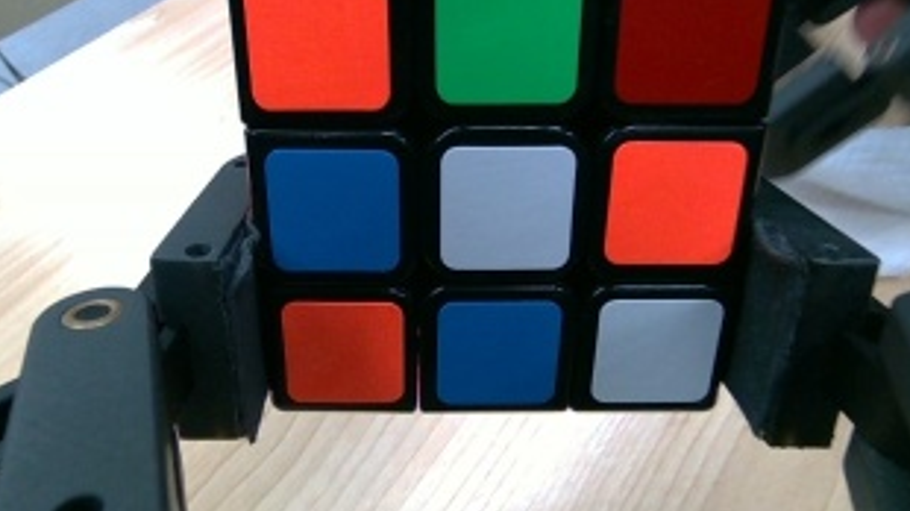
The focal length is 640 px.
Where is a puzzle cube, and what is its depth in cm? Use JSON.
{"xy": [506, 174], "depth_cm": 7.9}
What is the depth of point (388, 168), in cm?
7.9
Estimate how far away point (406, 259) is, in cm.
8.4
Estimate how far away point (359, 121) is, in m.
0.078
